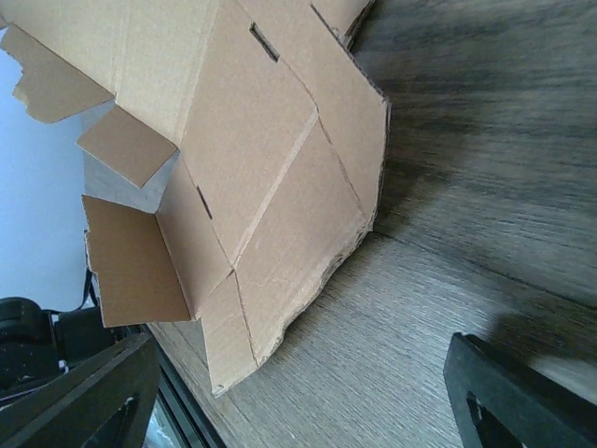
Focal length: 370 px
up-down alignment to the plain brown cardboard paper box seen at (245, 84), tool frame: Up: 2.3 in
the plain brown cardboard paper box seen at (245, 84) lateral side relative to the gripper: Left
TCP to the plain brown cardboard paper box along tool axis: 4.7 in
